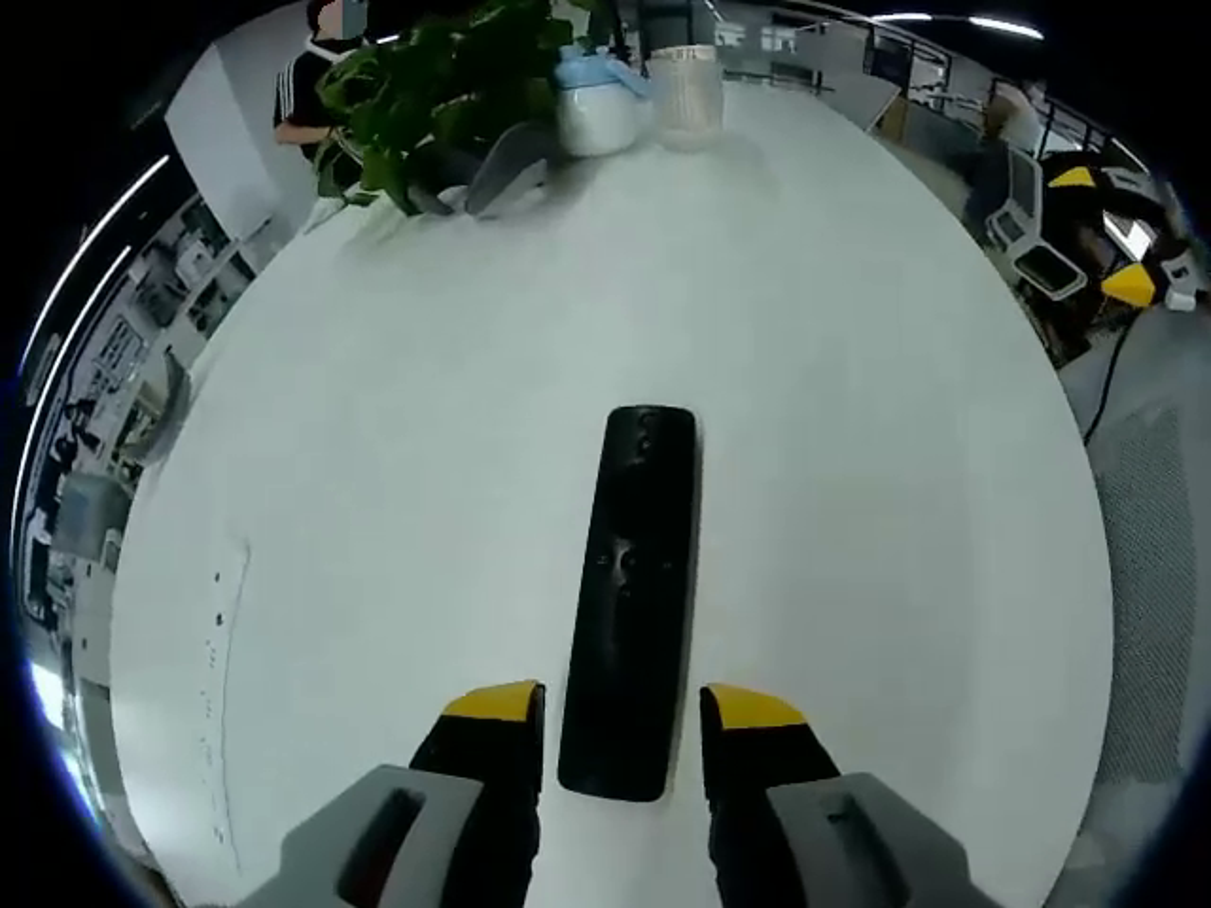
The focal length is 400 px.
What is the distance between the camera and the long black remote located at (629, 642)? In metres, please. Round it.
Estimated at 0.13m.

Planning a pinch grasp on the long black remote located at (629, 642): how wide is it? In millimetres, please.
37mm

